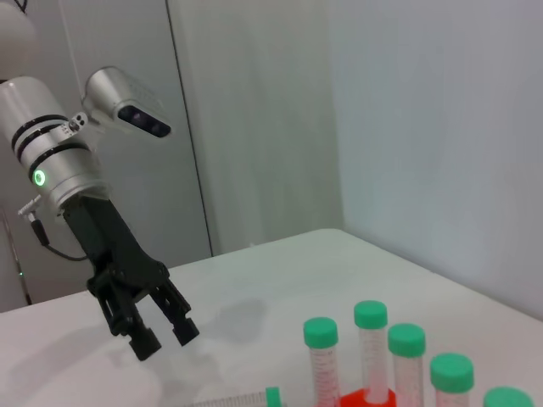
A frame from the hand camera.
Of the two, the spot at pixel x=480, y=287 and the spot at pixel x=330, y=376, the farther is the spot at pixel x=480, y=287.
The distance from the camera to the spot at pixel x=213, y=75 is 167.4 centimeters.
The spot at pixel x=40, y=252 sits 201.1 centimeters from the camera.
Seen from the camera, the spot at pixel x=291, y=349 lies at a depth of 53.8 centimeters.
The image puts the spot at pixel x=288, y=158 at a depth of 132.3 centimeters.
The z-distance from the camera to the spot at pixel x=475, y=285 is 63.8 centimeters.
